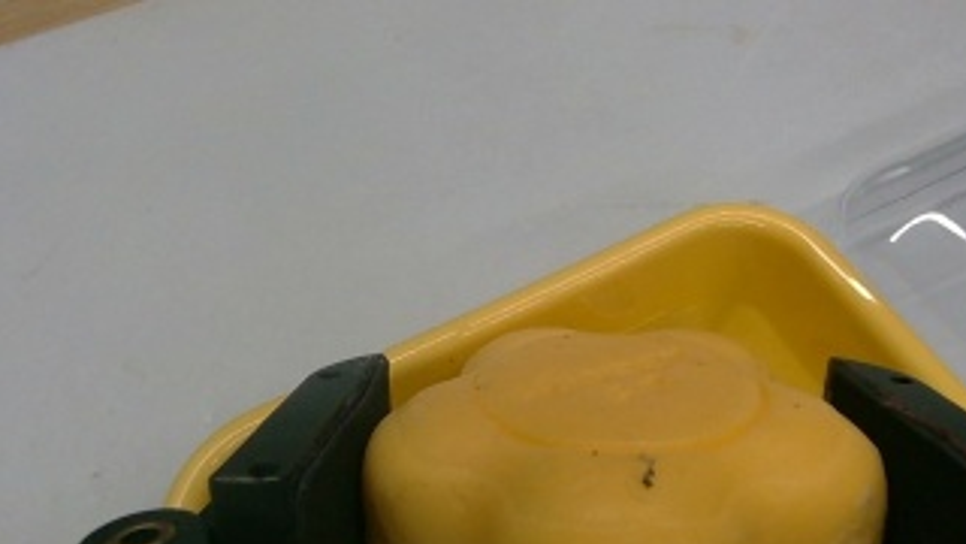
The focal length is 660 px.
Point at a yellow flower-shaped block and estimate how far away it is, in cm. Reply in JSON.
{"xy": [626, 503], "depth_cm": 6.3}
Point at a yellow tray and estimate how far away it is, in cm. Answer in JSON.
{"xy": [735, 270], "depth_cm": 13.4}
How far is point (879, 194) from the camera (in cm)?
17.4
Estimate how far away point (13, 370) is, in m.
0.161
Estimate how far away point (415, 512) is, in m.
0.070
